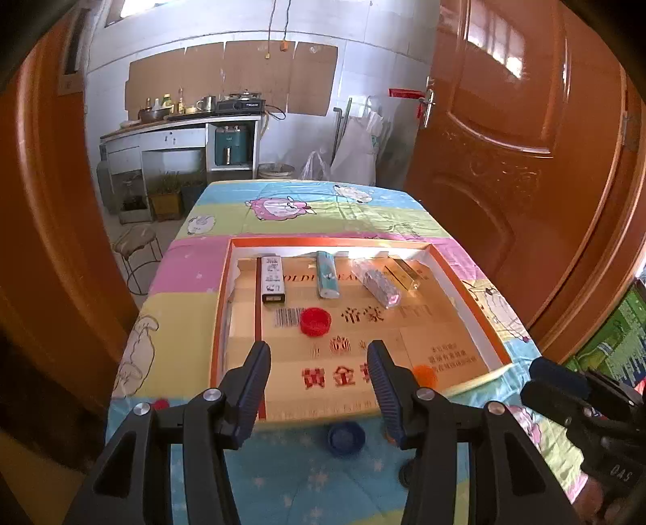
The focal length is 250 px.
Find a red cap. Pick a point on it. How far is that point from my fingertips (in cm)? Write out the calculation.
Where the fingertips would meet: pixel (320, 347), depth ≈ 13.1 cm
Red cap: pixel (315, 320), depth ≈ 24.6 cm
Ahead = object depth − fingertip depth = 24.6 − 13.1 = 11.5 cm
Right of the fingertips ≈ -0.5 cm
Down from the fingertips ≈ 0.3 cm
Straight-line distance = √(ahead² + right² + down²) = √(11.5² + (-0.5)² + 0.3²) = 11.5 cm
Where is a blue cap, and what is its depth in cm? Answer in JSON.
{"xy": [346, 438], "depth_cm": 16.6}
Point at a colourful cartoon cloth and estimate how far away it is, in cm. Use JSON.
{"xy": [286, 476], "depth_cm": 14.3}
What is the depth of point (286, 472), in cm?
14.6
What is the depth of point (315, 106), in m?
1.636
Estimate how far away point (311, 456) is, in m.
0.158
